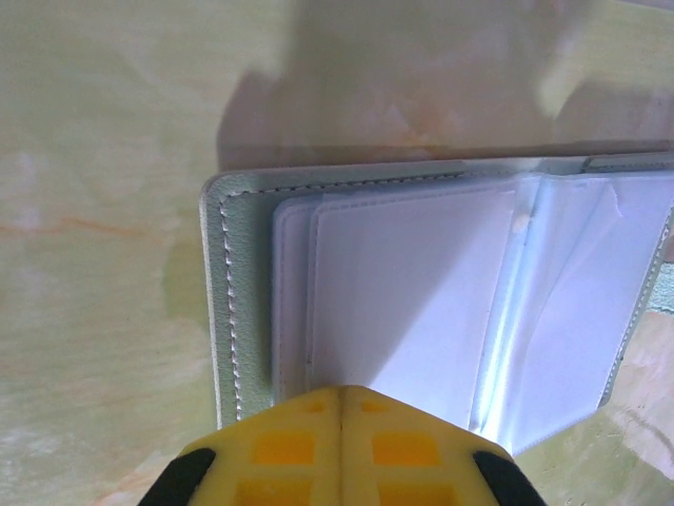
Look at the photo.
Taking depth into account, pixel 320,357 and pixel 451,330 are 1.5 in apart.
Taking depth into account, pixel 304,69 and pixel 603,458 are 9.7 in apart.
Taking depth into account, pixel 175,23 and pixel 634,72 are 4.8 in apart.
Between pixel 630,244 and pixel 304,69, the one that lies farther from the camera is pixel 630,244.
